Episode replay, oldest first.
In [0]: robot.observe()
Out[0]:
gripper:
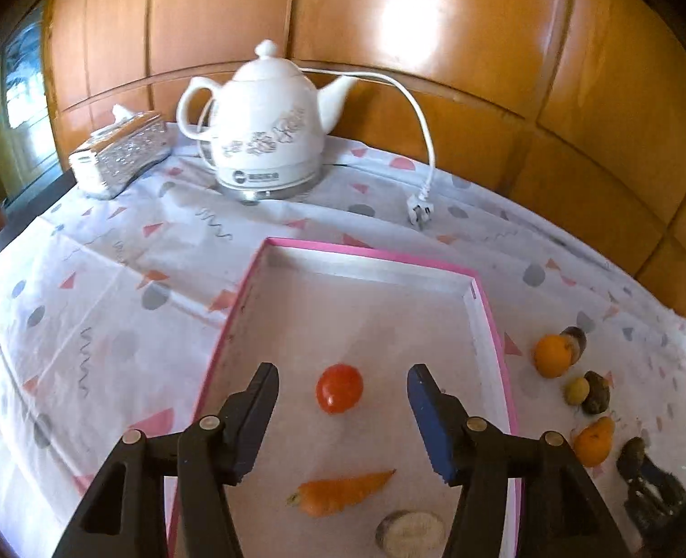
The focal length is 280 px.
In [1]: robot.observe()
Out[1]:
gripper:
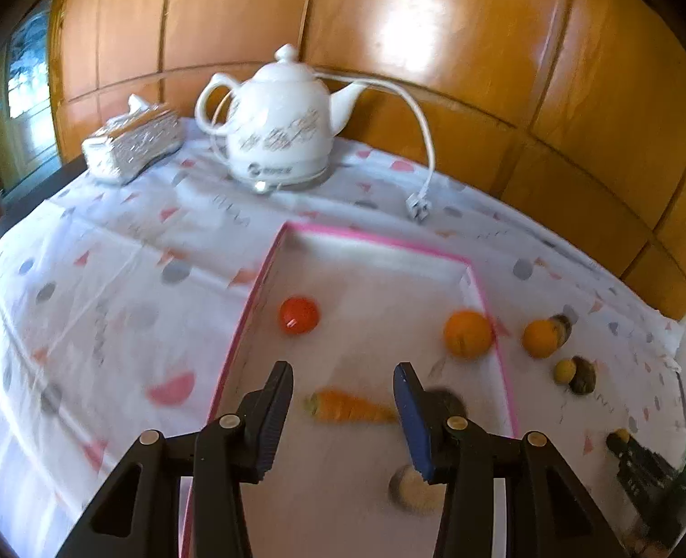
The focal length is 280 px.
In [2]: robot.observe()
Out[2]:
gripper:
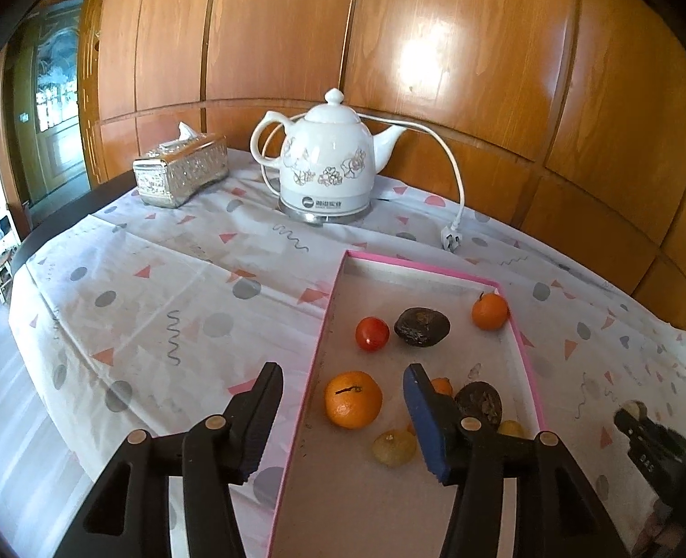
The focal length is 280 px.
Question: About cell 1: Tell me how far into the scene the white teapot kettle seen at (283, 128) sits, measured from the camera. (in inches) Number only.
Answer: 11.3

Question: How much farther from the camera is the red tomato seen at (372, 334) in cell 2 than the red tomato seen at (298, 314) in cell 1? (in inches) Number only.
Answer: 1.5

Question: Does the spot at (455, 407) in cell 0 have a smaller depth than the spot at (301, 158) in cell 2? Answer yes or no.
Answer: yes

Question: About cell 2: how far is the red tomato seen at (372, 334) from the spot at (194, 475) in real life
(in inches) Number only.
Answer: 7.3

